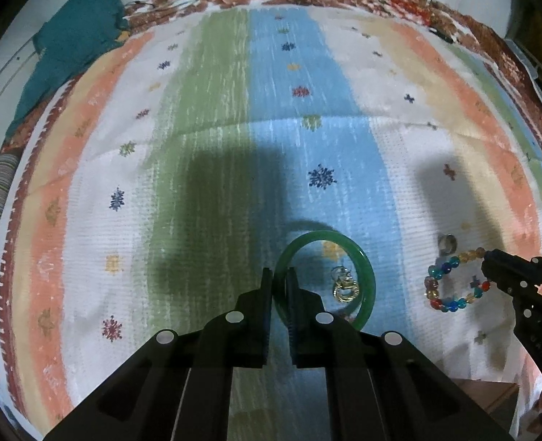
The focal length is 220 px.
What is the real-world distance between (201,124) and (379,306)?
0.226 m

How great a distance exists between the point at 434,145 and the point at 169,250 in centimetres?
27.6

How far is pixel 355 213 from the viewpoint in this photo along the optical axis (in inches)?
6.53

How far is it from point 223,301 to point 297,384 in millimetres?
80

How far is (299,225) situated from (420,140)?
0.538 ft

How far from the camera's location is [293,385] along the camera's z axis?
0.123m

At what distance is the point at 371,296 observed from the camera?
133 millimetres

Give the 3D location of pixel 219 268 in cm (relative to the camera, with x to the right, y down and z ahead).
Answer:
(-3.7, 3.4, 15.4)

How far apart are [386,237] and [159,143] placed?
0.735 feet

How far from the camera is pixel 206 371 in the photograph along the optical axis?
1.85 inches

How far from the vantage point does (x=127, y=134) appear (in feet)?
0.665

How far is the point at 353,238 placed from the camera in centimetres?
16.0

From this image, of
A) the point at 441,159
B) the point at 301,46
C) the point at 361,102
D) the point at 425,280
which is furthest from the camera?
the point at 301,46

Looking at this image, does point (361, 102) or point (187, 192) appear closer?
point (187, 192)

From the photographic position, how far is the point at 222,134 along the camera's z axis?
0.194 meters

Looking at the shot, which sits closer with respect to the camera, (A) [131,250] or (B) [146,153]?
(A) [131,250]

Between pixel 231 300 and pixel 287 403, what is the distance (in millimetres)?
87

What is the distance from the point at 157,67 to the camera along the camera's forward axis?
0.818ft

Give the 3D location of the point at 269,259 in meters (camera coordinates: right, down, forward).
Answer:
(-0.001, 0.028, 0.157)

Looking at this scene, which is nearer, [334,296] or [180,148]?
[334,296]

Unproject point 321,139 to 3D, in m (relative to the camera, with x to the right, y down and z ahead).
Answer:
(0.045, -0.073, 0.189)

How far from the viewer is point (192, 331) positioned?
13.8cm

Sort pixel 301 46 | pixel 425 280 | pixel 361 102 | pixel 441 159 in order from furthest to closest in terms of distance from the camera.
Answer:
pixel 301 46 → pixel 361 102 → pixel 441 159 → pixel 425 280
